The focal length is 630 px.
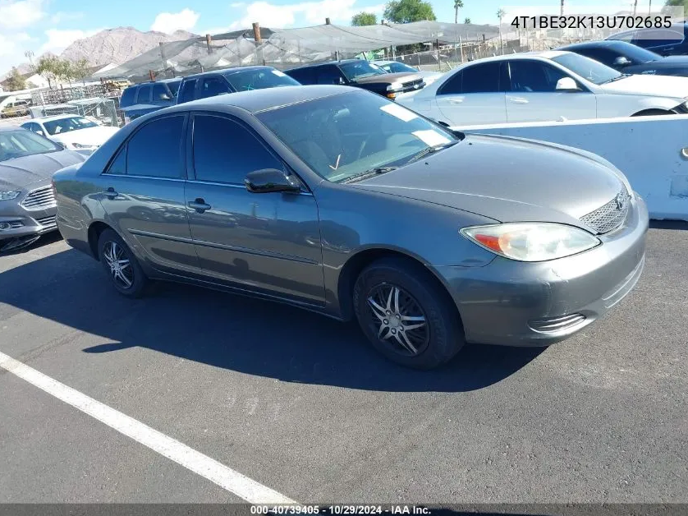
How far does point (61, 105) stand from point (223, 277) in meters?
19.1

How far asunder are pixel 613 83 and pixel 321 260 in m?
6.31

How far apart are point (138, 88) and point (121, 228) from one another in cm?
1505

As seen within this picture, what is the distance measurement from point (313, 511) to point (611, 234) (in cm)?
219

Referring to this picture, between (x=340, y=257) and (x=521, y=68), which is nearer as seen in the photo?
(x=340, y=257)

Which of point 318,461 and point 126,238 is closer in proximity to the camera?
point 318,461

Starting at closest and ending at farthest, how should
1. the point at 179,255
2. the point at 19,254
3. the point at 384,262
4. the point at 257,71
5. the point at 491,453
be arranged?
the point at 491,453 < the point at 384,262 < the point at 179,255 < the point at 19,254 < the point at 257,71

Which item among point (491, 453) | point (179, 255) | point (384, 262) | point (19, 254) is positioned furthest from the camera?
point (19, 254)

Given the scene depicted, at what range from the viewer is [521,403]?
3381mm

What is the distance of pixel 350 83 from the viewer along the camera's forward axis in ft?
51.2

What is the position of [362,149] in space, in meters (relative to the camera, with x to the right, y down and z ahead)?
(0.13, -0.76, 4.37)

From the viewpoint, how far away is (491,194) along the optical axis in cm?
357

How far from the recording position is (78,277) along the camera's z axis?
677 centimetres

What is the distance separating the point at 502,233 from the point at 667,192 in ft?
11.5

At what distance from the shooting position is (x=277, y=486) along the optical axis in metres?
3.04

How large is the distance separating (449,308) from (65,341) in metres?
3.32

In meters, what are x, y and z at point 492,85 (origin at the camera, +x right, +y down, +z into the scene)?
(2.20, -2.57, 9.37)

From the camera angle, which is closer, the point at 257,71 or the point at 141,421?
the point at 141,421

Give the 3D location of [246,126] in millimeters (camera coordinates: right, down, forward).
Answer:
(-681, -917, 4414)

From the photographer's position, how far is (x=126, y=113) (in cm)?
1853

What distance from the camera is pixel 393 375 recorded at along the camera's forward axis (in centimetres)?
385

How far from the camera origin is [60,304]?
19.8ft

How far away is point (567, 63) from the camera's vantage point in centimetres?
890
